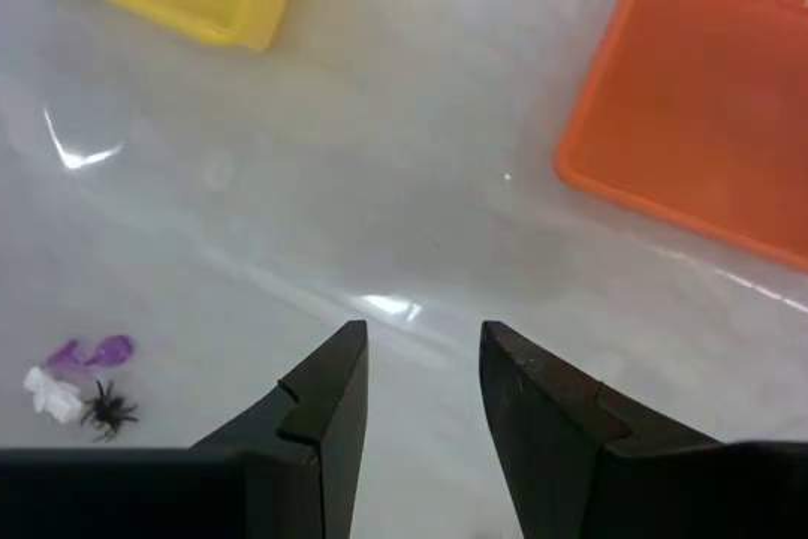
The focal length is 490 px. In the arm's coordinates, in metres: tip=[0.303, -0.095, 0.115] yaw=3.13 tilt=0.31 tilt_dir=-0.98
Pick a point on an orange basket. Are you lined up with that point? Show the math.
Orange basket: pixel (736, 135)
Spot straight below the gripper: (459, 279)
Error right in the picture ~ 0.115 m
Error up in the picture ~ 0.063 m
Picture right, in the arm's axes = (cos(yaw), sin(yaw)) = (cos(3.13), sin(3.13)) = (-1.000, 0.012)
Picture up, in the arm's axes = (-sin(yaw), cos(yaw)) = (-0.012, -1.000)
Move = error right * picture right + error up * picture up = 0.115 * (-1.000, 0.012) + 0.063 * (-0.012, -1.000) = (-0.116, -0.062) m
New position = tip + move = (0.303, -0.095) + (-0.116, -0.062) = (0.187, -0.157) m
Distance to move = sqrt((-0.116)**2 + (-0.062)**2) = 0.132 m
Lined up (within 0.02 m)? 0.132 >= 0.02, so no
